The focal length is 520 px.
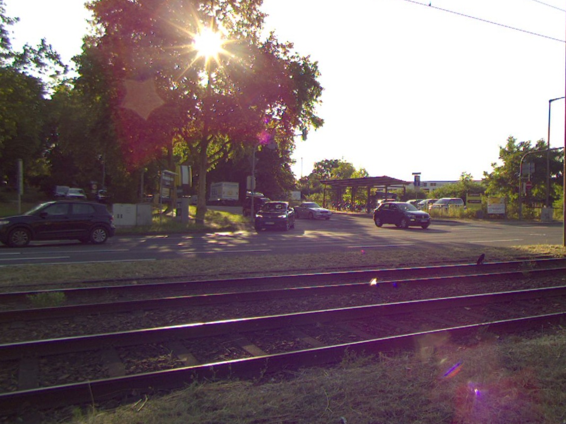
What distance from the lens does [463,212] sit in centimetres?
4372

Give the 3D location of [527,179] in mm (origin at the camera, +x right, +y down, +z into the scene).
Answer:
(19801, -2510, 40380)

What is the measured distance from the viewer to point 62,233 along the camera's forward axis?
18.8 metres

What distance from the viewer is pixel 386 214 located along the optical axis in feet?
104

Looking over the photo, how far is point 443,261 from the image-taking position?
12.0 m

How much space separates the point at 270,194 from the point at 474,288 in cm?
7053

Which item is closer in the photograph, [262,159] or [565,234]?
[565,234]

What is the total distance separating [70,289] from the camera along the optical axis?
342 inches

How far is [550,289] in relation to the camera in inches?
345

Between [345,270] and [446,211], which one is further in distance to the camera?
[446,211]

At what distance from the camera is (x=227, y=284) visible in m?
9.59

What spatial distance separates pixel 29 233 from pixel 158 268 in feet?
32.7

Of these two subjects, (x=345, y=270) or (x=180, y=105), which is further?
(x=180, y=105)

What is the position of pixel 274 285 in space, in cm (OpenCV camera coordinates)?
(-15, 129, 953)

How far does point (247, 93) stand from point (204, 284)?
95.2 feet

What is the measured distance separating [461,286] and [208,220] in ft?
81.7

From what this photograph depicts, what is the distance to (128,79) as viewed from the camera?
30.4 metres

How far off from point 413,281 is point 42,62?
2641 centimetres

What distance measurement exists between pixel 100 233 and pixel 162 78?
2110cm

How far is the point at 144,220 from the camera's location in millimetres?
27874

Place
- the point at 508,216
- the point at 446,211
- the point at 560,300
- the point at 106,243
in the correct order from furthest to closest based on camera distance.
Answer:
1. the point at 446,211
2. the point at 508,216
3. the point at 106,243
4. the point at 560,300

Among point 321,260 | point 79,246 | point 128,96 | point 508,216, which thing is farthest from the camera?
point 508,216

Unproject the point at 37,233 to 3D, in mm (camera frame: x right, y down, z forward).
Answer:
(-8339, 703, 18530)
